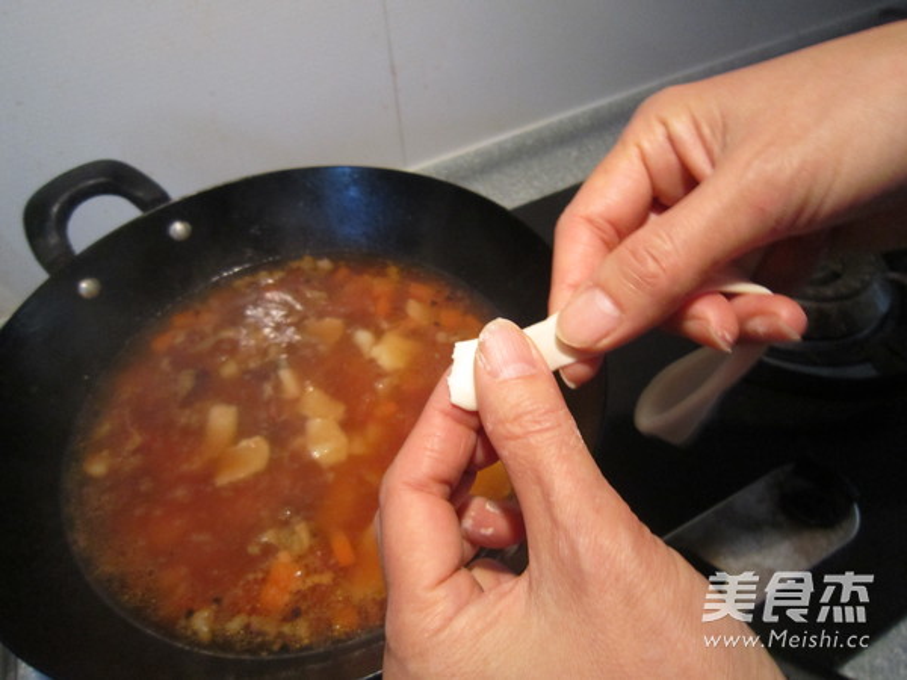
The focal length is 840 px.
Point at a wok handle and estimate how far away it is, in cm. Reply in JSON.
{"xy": [74, 195], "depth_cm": 44.7}
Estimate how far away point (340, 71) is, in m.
0.543
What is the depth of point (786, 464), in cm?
46.7
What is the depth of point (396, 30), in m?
0.538
